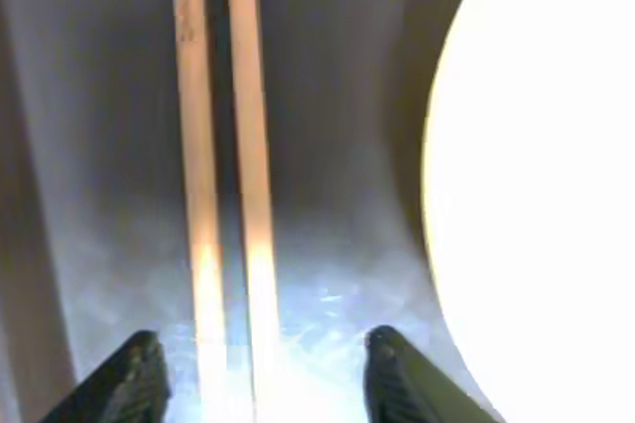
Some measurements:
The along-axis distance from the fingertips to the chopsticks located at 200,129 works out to two inches.
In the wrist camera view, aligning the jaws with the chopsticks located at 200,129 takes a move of one inch left and one inch up.
